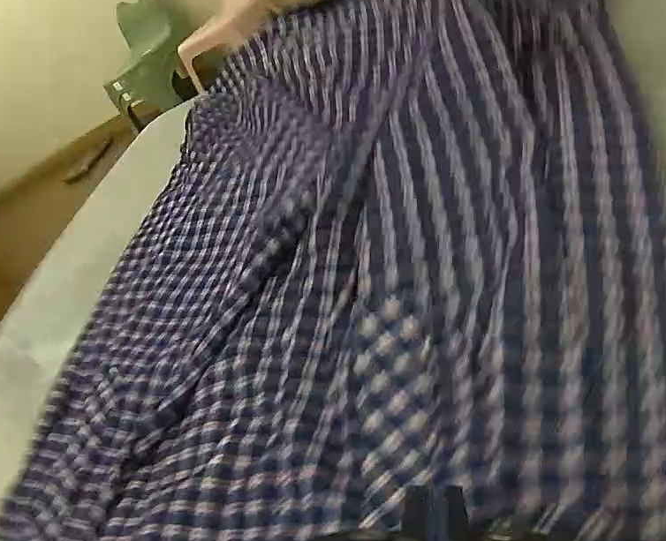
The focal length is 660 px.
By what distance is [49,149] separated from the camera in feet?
10.86

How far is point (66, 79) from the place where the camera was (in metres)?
2.84

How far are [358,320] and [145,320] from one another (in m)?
0.15

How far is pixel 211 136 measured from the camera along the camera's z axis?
47.1cm

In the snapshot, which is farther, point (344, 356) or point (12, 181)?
point (12, 181)

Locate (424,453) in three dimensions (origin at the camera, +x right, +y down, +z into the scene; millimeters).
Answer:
(25, 50, 175)

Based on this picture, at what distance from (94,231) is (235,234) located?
1.139 ft

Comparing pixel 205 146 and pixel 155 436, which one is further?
pixel 205 146

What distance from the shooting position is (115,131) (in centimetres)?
303.1

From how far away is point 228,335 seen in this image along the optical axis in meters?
0.28

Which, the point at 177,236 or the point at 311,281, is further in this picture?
the point at 177,236

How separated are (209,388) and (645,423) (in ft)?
0.58

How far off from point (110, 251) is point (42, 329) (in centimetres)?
9.5

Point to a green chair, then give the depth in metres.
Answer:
(146,47), 2.430 metres

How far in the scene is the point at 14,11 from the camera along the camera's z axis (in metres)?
2.57

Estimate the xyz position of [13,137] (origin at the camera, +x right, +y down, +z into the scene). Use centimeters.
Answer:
(-179.6, -78.1, 333.8)

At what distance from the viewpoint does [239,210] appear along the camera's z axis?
350mm

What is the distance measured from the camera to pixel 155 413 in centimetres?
27.3

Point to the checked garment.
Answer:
(428,250)
